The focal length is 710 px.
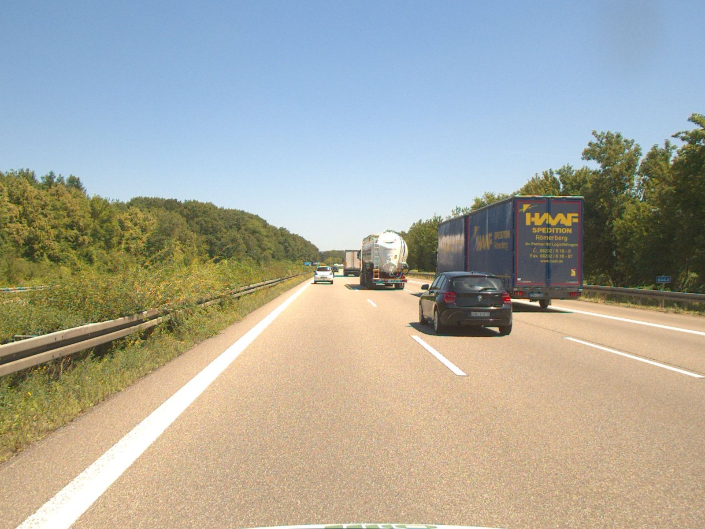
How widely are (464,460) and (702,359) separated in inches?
334

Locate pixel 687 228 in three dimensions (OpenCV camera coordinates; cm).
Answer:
(1608, -167, 3442)

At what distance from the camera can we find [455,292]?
15065 mm

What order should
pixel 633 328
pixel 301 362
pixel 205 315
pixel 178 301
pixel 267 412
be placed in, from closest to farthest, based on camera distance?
pixel 267 412 < pixel 301 362 < pixel 178 301 < pixel 205 315 < pixel 633 328

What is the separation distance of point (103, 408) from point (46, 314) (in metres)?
2.02

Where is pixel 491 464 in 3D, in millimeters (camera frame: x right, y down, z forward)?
(1088, 1498, 5603)

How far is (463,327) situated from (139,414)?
30.2 feet

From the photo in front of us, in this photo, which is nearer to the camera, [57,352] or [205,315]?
[57,352]

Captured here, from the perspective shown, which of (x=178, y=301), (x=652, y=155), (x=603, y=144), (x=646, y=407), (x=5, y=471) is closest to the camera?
(x=5, y=471)

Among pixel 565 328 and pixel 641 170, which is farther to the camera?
pixel 641 170

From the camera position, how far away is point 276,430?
664cm

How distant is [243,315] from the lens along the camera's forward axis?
821 inches

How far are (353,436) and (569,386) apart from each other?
13.2 ft

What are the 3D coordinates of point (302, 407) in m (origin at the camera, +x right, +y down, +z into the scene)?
(-0.55, 1.49, 7.73)

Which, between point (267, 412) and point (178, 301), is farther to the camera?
point (178, 301)

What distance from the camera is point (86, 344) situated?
30.2ft

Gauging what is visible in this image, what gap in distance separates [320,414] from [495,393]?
241cm

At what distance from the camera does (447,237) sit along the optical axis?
38.6m

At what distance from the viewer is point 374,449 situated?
19.5 ft

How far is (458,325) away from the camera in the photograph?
50.1ft

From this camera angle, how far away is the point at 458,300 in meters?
15.1

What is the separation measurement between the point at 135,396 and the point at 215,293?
33.1 ft

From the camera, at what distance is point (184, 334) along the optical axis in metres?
14.7
